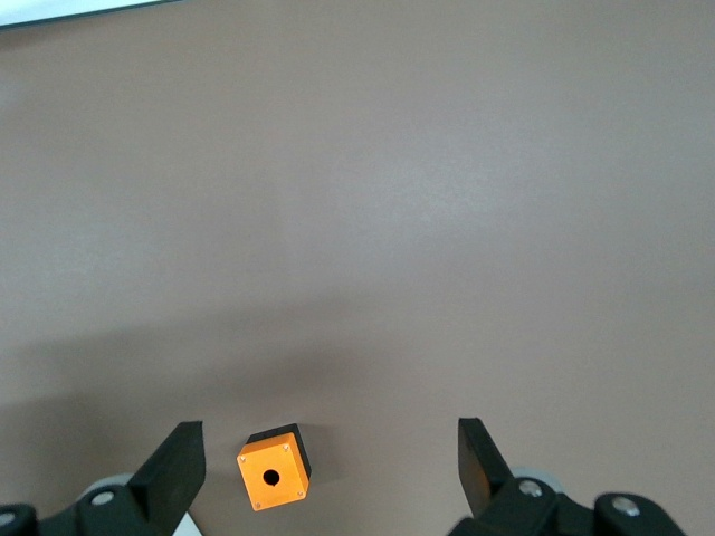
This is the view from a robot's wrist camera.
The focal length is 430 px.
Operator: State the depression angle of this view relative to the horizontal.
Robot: around 86 degrees
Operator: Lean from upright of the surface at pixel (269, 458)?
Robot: around 88 degrees
